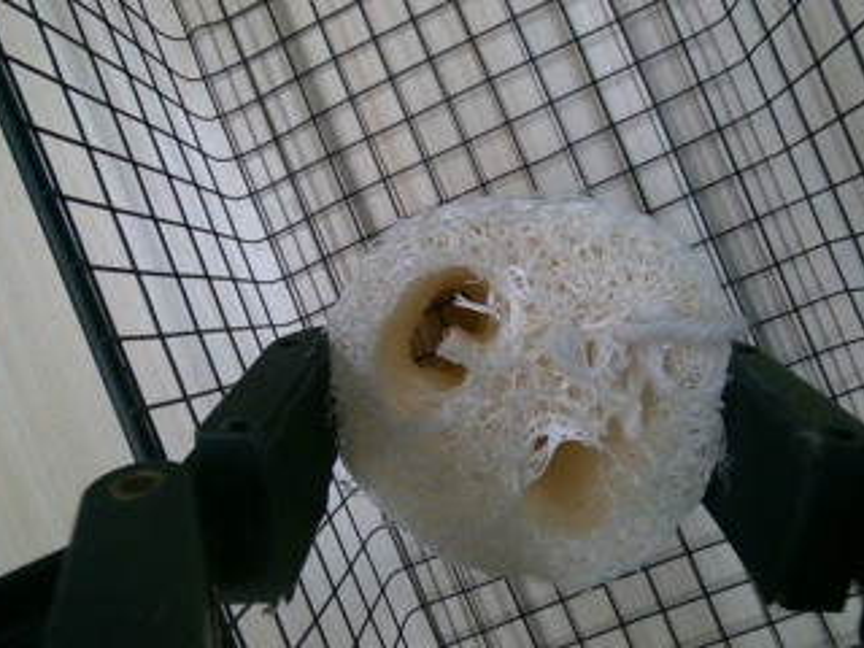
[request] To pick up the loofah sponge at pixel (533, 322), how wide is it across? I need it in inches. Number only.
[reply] 2.3
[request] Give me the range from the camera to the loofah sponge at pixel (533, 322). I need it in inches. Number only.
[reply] 3.2
